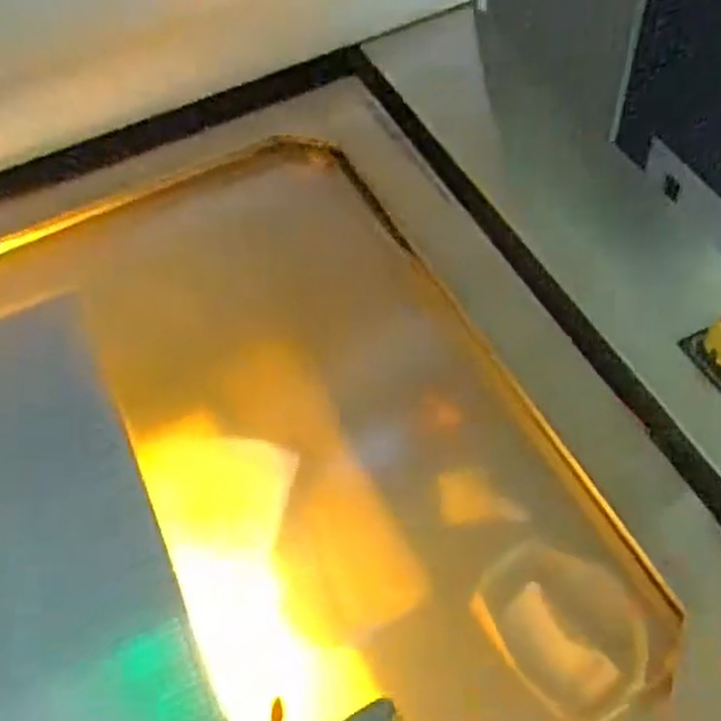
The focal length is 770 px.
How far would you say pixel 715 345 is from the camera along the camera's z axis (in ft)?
2.260

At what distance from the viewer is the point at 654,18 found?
139.7 centimetres

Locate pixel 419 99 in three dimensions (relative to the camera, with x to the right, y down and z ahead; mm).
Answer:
(88, -352, 1146)

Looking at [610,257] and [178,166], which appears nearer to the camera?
[178,166]

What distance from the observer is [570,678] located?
75.0 centimetres

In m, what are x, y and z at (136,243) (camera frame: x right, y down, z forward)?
(-0.272, -0.134, 1.018)

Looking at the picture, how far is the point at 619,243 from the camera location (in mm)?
1569

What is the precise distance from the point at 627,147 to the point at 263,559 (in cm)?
106.5

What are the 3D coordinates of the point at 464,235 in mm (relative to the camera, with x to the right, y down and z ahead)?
(109, -122, 812)

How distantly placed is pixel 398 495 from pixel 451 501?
73 millimetres

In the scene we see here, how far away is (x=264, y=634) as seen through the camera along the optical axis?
0.892m

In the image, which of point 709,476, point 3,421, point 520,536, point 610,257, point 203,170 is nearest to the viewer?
point 709,476

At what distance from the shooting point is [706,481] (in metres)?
0.632

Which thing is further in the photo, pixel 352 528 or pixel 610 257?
pixel 610 257

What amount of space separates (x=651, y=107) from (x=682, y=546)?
1070 millimetres

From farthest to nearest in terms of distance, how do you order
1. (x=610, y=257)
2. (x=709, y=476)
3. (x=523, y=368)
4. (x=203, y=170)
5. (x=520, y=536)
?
(x=610, y=257), (x=203, y=170), (x=520, y=536), (x=523, y=368), (x=709, y=476)

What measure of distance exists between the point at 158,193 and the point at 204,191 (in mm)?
54

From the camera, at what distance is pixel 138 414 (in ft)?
3.429

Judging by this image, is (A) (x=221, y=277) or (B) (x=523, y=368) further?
(A) (x=221, y=277)

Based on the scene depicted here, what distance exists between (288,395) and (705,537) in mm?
591

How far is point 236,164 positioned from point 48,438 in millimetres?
416

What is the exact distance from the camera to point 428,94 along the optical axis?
1.143 meters

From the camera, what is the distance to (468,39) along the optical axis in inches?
43.46
